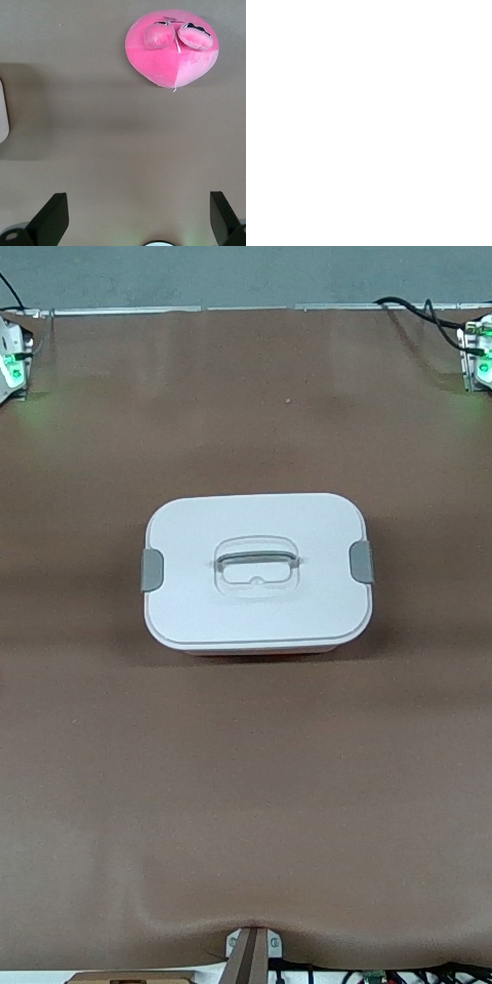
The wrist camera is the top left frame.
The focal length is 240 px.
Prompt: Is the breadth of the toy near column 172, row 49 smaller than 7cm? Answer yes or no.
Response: No

